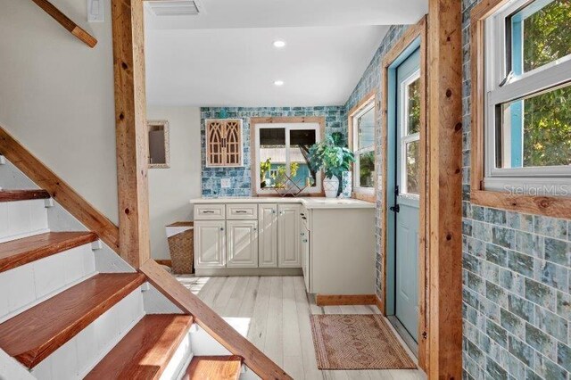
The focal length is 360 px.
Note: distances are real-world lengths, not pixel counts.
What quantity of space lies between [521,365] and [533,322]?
201 mm

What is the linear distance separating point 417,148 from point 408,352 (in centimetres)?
147

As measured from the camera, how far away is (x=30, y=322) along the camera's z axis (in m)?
1.16

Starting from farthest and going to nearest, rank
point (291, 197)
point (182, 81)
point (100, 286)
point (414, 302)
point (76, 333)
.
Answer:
point (291, 197), point (182, 81), point (414, 302), point (100, 286), point (76, 333)

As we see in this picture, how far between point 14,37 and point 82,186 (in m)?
0.78

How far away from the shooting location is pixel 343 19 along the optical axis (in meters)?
2.10

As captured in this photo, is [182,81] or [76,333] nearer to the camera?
[76,333]

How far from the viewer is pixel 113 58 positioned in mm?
1715

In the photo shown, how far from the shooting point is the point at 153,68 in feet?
11.7

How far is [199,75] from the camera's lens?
377 cm

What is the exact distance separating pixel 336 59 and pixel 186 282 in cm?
300

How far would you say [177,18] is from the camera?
6.77ft

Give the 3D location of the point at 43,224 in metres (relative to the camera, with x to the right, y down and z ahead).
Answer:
(-1.17, 0.17, 1.72)

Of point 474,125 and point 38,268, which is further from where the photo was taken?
point 474,125

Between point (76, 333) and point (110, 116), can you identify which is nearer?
point (76, 333)

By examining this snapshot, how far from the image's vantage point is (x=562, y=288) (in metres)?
1.14

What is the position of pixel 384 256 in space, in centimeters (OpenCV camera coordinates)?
(85, 57, 307)

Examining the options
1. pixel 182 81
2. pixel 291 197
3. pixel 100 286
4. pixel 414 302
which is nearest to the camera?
pixel 100 286

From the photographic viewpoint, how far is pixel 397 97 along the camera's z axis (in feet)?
9.78

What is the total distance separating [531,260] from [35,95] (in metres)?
2.25

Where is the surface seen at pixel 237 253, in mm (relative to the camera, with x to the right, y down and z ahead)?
(-594, 793, 4426)

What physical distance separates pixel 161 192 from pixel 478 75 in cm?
433

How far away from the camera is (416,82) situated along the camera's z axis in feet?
8.90
